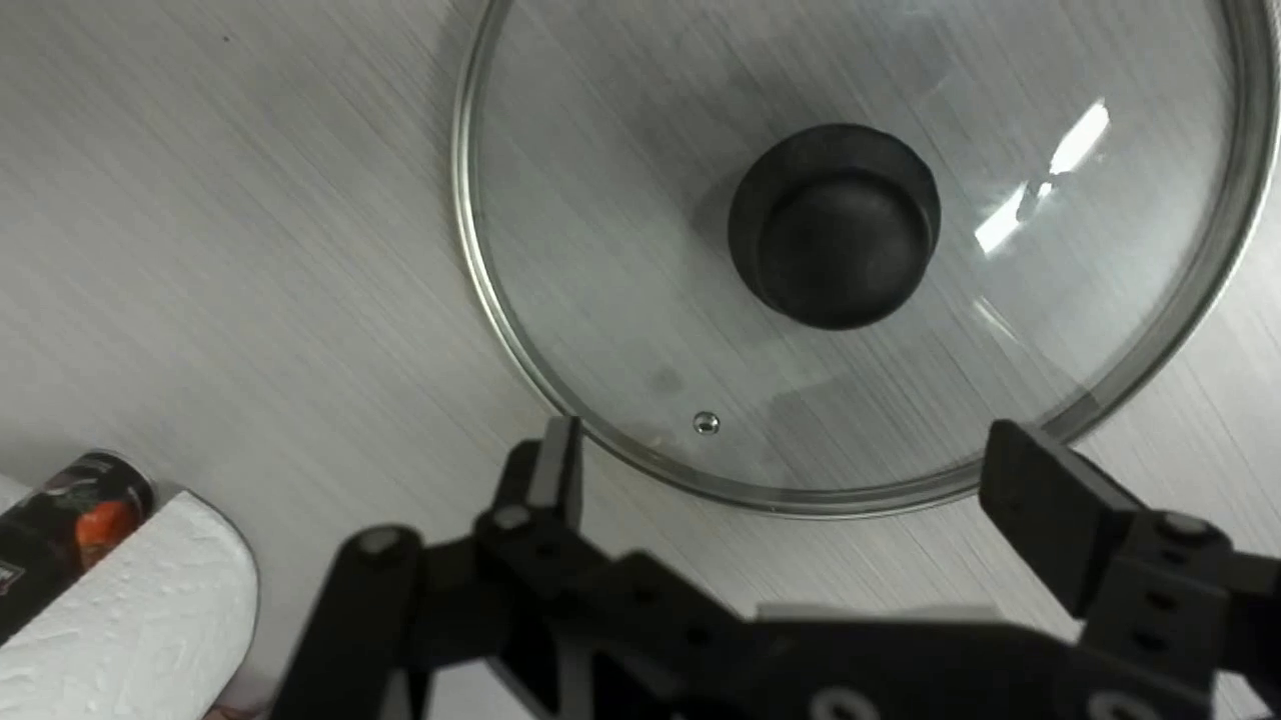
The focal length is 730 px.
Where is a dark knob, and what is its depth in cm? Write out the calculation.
Pixel: (834, 211)
Endpoints: (736, 192), (930, 257)
Span in the image = √((930 − 736)² + (257 − 192)²) = 205 px
True span ≈ 5.6 cm
Depth = focal length × true span / span in the image = 730 × 5.6 / 205 = 19.9 cm
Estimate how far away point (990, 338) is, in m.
0.257
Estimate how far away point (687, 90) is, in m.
0.235
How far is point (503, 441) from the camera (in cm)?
30.8
